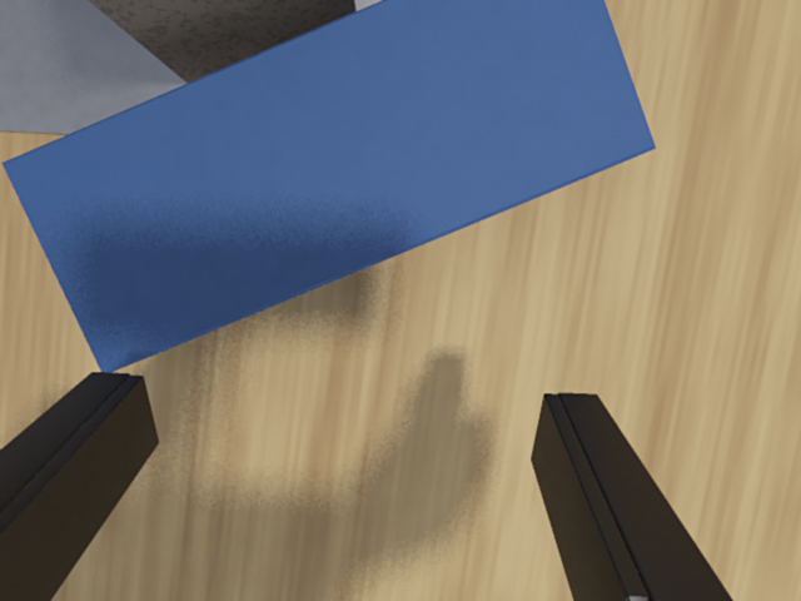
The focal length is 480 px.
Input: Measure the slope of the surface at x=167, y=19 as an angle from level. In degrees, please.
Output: ~90°
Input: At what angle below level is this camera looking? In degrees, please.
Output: ~85°
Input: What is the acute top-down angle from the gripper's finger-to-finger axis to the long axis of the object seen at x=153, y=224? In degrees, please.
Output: ~25°
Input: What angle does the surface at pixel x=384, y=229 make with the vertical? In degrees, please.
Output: ~90°
